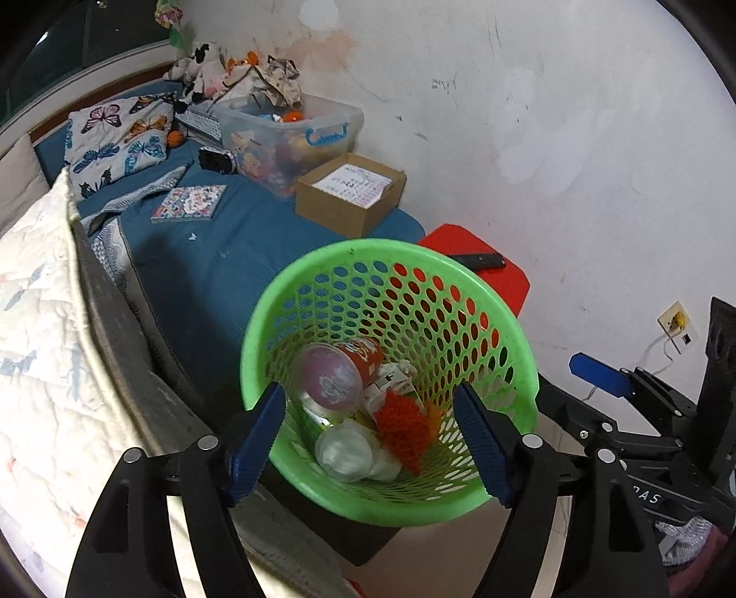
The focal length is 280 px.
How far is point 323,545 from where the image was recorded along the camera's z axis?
26.8cm

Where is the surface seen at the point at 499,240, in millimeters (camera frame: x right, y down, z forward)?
(362, -199, 697)

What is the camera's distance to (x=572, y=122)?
39.1cm

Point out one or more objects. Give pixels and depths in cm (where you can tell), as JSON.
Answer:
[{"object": "clear plastic cup", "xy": [343, 453]}, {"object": "red cup", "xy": [341, 373], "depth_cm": 29.6}, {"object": "green basket", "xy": [276, 295], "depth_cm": 23.3}]

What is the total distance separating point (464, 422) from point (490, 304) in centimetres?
21.4

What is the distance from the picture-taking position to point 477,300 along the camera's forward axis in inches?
11.66

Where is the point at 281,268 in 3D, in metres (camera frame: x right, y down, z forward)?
(-0.189, -0.099, 0.605)

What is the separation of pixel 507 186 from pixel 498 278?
24.7 cm

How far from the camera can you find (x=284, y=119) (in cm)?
77.3

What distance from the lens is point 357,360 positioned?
307 mm

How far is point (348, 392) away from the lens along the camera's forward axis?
0.298m

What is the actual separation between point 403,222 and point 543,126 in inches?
18.88

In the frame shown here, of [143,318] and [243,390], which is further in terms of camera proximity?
[143,318]

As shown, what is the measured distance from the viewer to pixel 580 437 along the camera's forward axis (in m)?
0.106

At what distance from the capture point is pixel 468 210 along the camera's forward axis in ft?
2.333

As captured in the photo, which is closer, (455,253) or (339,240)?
(455,253)

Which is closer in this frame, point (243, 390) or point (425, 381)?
point (243, 390)

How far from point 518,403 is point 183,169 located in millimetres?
1163
